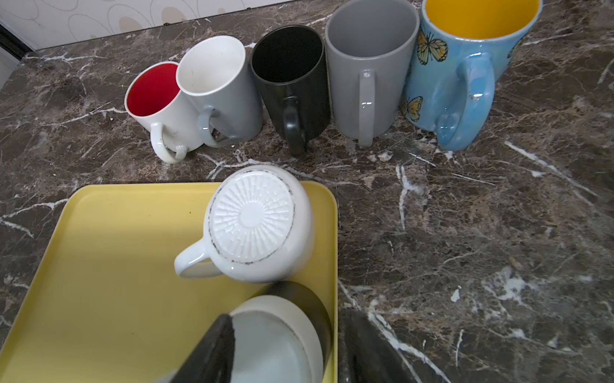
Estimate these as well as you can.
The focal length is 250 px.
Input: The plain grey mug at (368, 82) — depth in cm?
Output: 21.2 cm
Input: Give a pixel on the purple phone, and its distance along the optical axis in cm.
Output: not visible
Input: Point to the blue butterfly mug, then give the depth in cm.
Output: (467, 82), 20.0 cm
